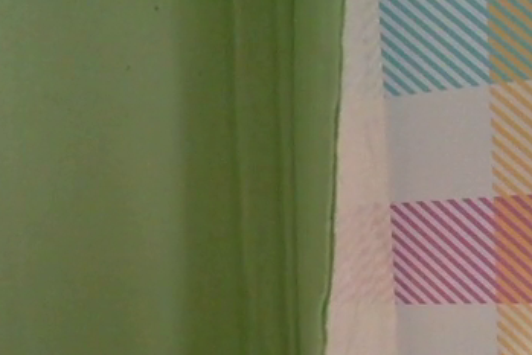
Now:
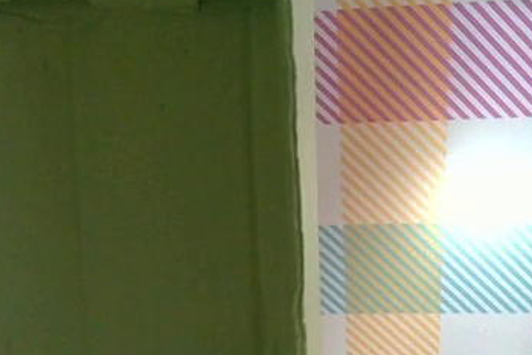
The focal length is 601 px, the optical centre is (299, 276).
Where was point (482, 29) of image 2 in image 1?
out of view
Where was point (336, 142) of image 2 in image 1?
[492, 321]
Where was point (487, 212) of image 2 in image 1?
out of view
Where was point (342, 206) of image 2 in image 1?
out of view
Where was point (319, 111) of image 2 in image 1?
[475, 291]
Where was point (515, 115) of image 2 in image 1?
out of view
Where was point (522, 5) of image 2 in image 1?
out of view
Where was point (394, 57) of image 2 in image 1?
out of view
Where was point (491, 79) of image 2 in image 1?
out of view
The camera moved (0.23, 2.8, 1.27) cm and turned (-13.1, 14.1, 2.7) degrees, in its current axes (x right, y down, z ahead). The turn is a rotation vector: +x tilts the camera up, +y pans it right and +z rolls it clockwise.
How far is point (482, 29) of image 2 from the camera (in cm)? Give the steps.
Same point in image 1: out of view, so can't triangulate
Estimated depth ≈ 45.6 cm
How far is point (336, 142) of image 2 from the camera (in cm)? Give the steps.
Same point in image 1: (492, 321)
Lens distortion: small
Corrected for the turn = (492, 321) rotated by (13.1, -14.1, -2.7) degrees = (337, 178)
Shift in y = 178 − 142 = 36 px
Pixels from centre = 178 − 276 = -98 px
Depth = (focal length × move down − pixels from centre × move ahead) ÷ shift = (601 × 2.8 − (-98) × 1.27) ÷ 36 = (1682.8 − (-124.46)) ÷ 36 = 1807.26 ÷ 36 = 50.2 cm
